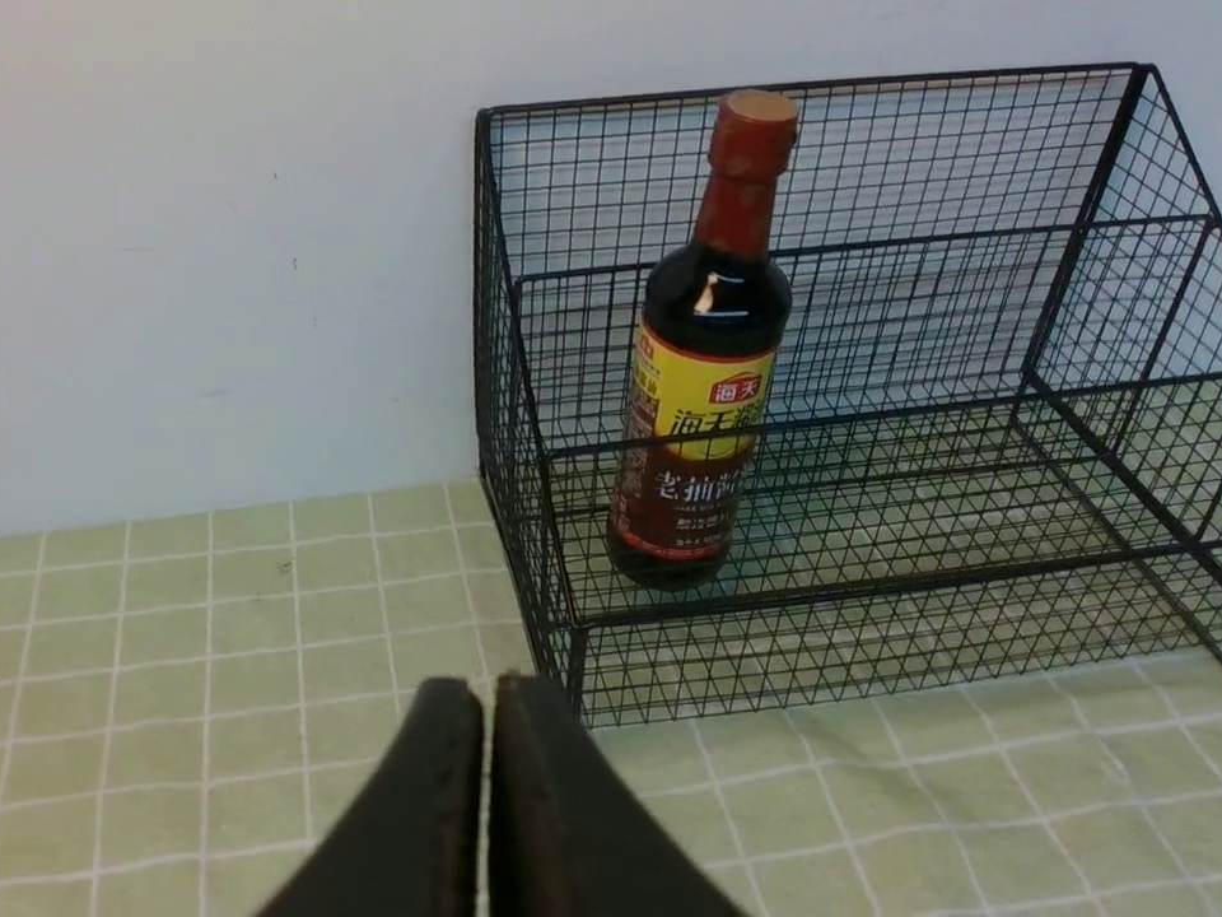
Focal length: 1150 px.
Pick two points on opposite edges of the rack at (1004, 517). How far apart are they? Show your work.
Physical size ~ 32.0 cm
Opposite edges: (856, 80), (895, 689)
Apparent size = sqrt((895 - 856)**2 + (689 - 80)**2) = 610 px
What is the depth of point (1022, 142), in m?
0.65
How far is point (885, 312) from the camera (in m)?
0.71
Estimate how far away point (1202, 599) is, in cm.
63.9
